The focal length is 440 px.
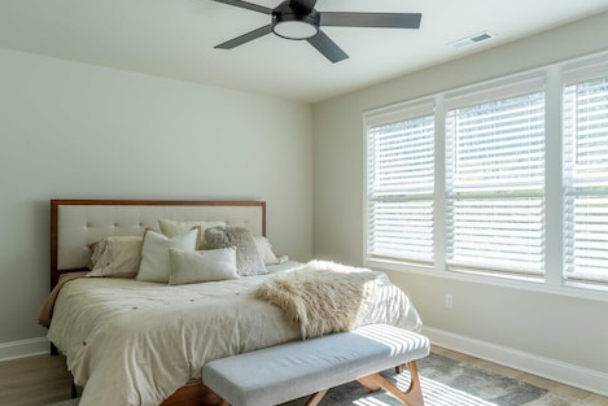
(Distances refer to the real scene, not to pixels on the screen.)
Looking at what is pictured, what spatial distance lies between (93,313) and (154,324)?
522 mm

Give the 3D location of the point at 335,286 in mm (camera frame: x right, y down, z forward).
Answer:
(200, 519, 2710)

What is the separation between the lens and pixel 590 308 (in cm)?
276

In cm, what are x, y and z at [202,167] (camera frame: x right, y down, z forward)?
(-103, -36, 463)

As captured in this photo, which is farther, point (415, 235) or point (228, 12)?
point (415, 235)

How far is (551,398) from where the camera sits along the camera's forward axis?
263 centimetres

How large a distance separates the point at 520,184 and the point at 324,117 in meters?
2.59

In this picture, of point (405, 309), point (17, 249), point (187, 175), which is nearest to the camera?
point (405, 309)

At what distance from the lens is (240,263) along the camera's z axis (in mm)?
3543

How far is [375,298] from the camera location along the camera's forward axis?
2878mm

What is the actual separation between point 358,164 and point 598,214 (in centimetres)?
244

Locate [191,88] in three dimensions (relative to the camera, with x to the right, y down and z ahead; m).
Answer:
(-1.13, -1.16, 4.55)

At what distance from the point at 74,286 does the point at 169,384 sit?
4.82 ft

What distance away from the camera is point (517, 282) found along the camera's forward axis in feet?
10.5

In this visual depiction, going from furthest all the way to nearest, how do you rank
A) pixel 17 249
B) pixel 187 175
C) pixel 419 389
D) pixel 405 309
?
pixel 187 175 > pixel 17 249 > pixel 405 309 > pixel 419 389

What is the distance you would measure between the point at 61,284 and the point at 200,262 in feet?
3.59

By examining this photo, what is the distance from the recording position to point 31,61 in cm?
382

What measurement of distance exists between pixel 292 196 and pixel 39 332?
276 cm

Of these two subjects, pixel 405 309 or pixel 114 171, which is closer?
pixel 405 309

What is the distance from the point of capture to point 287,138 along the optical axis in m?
5.20

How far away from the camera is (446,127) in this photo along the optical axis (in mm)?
3756

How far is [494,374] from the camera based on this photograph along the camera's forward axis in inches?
121

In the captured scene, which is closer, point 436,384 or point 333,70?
point 436,384
